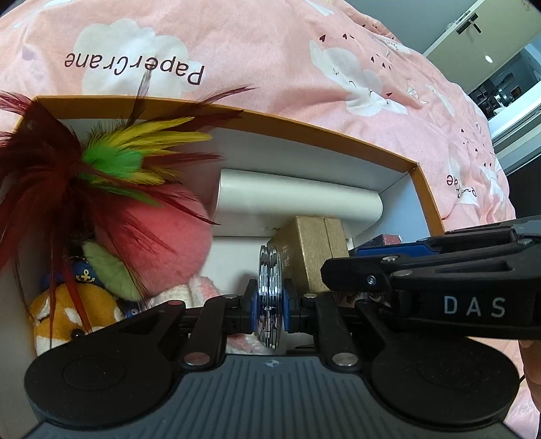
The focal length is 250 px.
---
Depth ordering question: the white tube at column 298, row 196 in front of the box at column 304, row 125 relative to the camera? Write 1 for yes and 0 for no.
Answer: 0
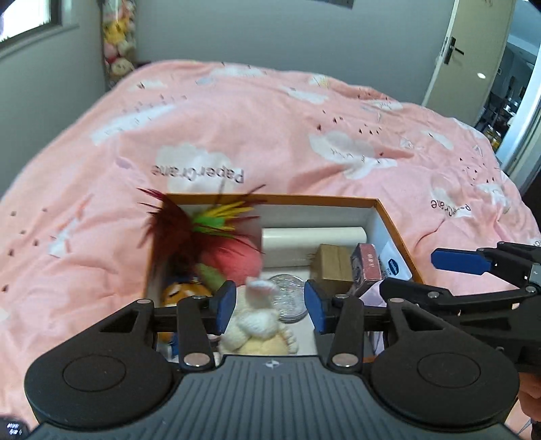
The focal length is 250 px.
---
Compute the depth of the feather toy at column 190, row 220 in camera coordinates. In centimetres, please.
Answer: 29.6 cm.
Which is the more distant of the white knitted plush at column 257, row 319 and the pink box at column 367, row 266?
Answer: The pink box.
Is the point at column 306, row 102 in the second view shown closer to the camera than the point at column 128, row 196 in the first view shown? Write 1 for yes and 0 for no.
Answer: 0
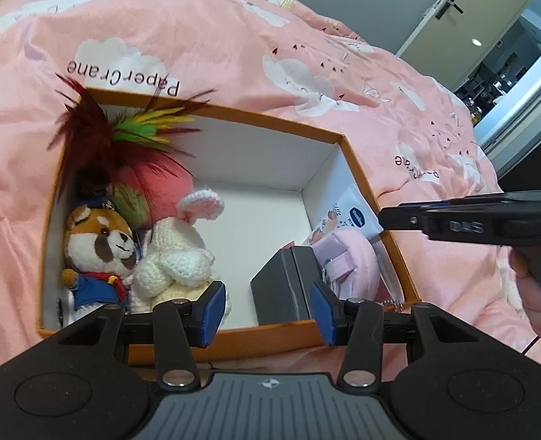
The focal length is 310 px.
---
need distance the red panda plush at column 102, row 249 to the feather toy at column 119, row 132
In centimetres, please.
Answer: 10.5 cm.
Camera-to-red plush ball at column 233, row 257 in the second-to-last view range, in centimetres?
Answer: 29.4 cm.
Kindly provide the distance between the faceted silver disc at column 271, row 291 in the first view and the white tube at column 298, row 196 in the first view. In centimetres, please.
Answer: 8.7 cm.
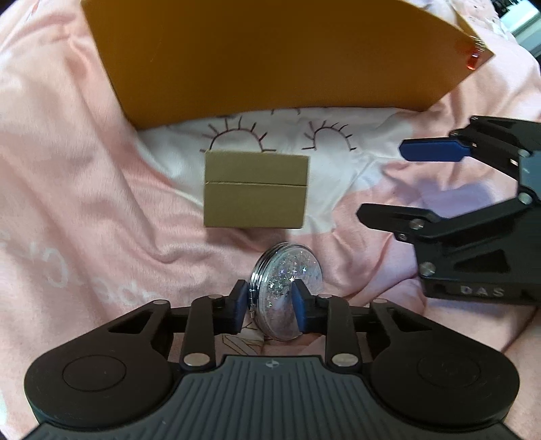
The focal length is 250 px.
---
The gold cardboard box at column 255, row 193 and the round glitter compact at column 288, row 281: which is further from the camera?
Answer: The gold cardboard box.
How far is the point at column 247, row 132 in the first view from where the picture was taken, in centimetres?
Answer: 14.0 cm.
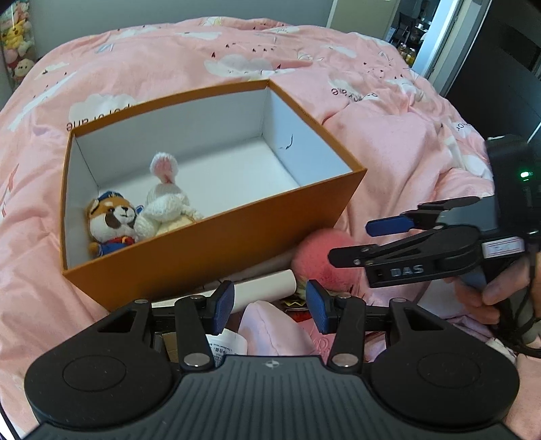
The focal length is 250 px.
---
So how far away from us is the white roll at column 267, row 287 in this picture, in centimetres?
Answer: 24.5 cm.
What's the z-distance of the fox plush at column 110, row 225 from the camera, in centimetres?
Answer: 22.9 cm.
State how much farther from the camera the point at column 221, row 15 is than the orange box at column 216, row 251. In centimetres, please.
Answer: 110.3 cm.
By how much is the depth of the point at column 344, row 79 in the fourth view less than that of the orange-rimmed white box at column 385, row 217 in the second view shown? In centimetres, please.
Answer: 14.3 cm.
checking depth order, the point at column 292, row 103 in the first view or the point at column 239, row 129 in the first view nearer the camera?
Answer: The point at column 239, row 129 in the first view.
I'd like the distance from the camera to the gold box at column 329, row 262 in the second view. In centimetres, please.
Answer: 31.8 cm.
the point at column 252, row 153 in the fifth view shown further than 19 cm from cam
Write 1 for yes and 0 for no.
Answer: 1
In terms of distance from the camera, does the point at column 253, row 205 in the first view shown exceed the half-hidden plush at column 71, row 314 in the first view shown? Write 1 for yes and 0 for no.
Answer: 1
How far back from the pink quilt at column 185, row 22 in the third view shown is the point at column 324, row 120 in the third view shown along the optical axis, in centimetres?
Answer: 12.1 cm.
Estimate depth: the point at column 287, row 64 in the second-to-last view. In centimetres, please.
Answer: 14.9 cm.
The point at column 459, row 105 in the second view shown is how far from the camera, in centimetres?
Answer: 155.2 cm.
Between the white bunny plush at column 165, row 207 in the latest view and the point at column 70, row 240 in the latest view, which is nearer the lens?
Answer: The point at column 70, row 240 in the latest view.
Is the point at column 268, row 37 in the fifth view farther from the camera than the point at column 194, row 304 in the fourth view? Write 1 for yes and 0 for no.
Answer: 1
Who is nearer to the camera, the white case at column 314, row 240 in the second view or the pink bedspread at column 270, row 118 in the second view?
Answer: The white case.
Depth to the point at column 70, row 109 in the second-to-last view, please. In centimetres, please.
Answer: 11.1 cm.
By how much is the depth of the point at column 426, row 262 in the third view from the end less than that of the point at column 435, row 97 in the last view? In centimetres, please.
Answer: 35.9 cm.
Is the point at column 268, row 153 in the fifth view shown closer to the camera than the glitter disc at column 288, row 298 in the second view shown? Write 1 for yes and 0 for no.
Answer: 0
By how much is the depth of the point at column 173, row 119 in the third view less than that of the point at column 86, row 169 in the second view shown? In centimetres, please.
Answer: 11.1 cm.
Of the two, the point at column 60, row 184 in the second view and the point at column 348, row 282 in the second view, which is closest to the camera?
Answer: The point at column 348, row 282 in the second view.
